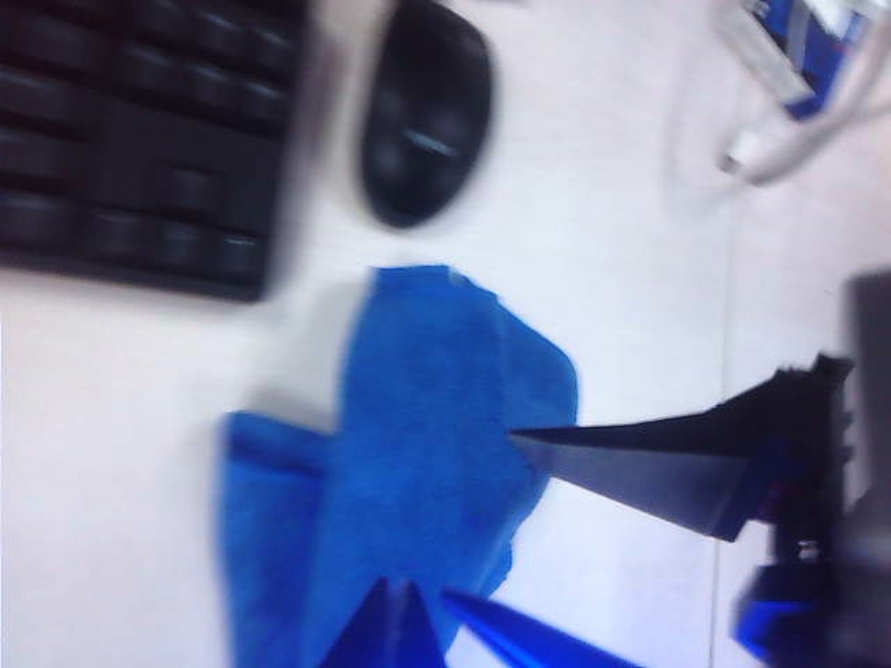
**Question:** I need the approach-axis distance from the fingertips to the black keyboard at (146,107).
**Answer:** 0.176 m

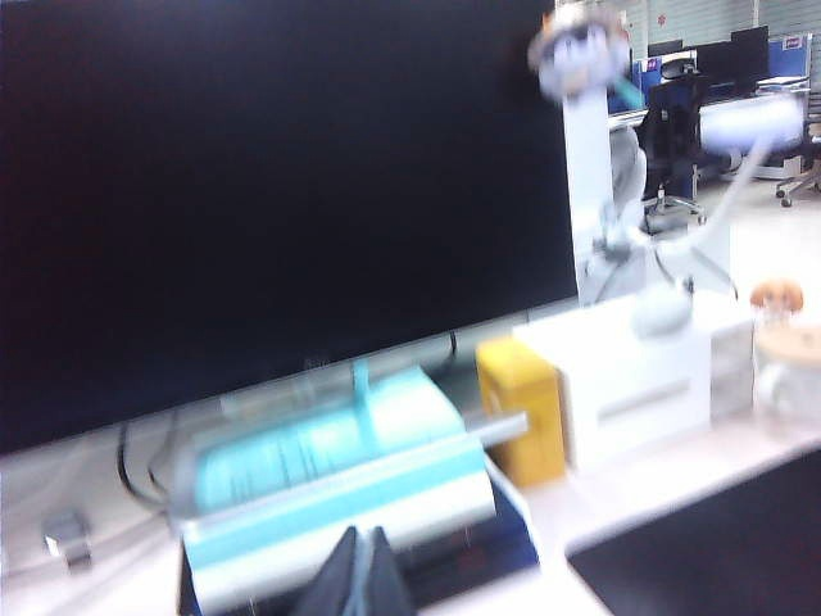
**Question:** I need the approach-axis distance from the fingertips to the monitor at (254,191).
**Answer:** 0.370 m

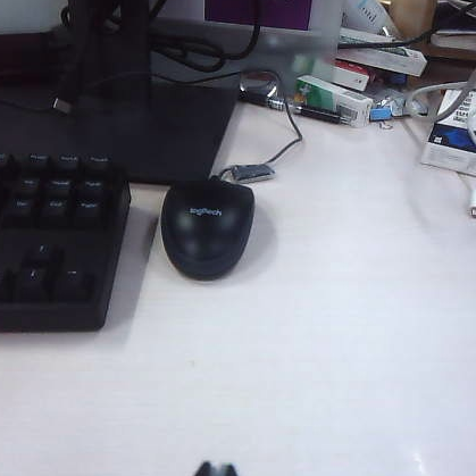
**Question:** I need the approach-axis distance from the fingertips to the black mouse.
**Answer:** 0.237 m

